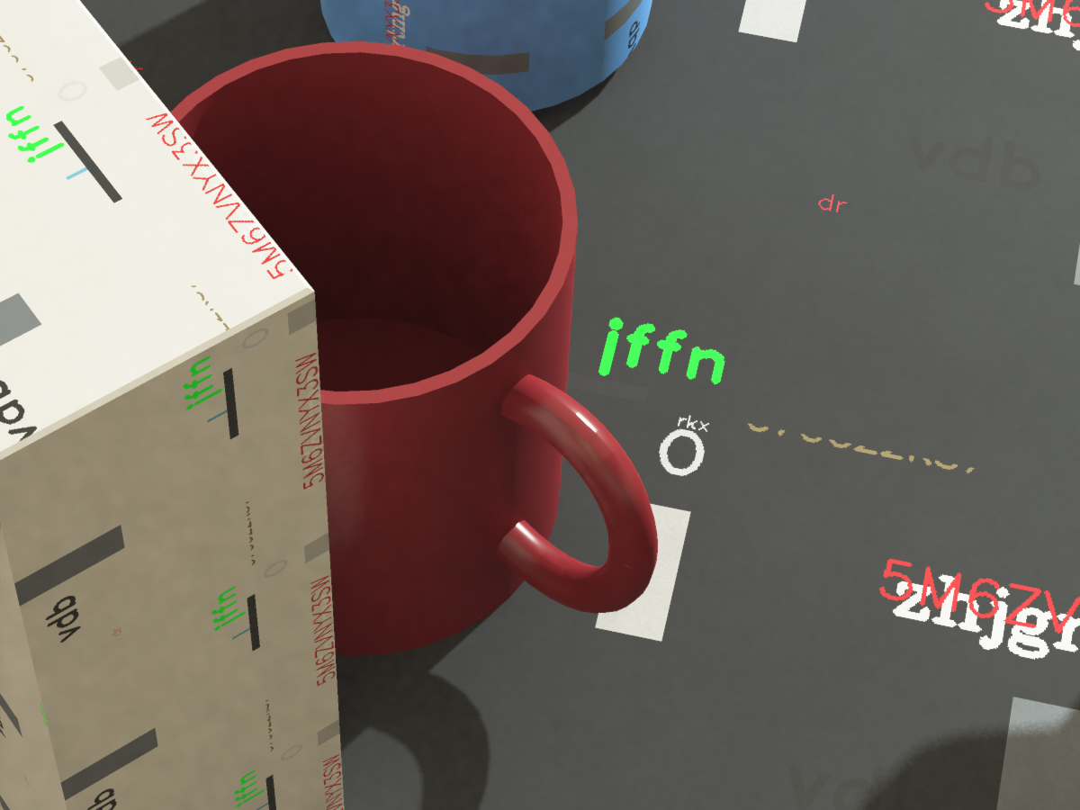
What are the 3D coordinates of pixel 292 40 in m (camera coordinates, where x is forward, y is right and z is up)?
(0.746, -0.063, 0.092)

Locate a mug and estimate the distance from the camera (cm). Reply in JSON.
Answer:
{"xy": [414, 294], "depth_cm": 68.3}

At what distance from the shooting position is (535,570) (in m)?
0.631

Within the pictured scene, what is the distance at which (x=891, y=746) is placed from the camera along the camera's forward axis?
2.099 ft

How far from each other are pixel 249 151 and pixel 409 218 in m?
0.045

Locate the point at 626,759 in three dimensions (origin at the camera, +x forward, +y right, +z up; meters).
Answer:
(0.636, 0.019, -0.076)

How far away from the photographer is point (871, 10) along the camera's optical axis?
0.757m

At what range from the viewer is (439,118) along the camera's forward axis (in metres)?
0.627

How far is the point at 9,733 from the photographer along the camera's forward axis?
0.555 meters

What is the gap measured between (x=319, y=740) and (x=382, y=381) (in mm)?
124

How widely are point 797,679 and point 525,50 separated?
168mm

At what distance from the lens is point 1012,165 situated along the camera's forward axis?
73.1 cm

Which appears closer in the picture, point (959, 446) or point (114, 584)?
point (114, 584)

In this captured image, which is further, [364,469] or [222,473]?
[364,469]

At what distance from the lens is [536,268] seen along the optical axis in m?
0.636

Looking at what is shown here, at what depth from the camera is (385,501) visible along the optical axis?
0.597 m

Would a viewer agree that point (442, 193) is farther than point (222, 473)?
Yes

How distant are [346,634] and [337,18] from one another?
0.170 meters
